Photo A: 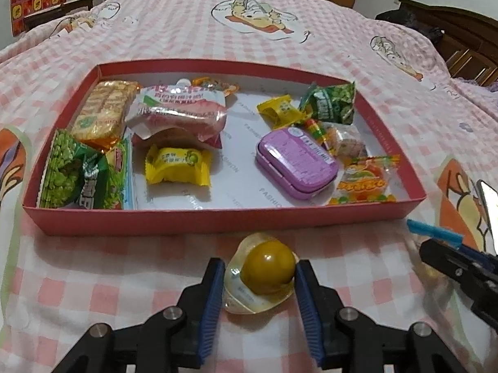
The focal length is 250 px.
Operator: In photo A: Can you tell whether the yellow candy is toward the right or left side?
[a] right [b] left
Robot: b
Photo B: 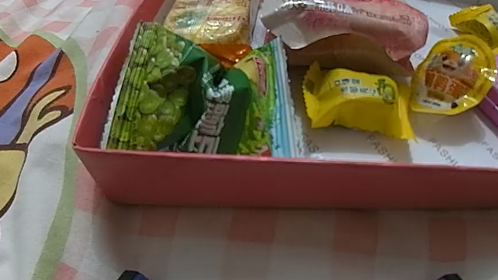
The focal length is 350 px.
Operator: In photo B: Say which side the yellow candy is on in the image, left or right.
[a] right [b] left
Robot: a
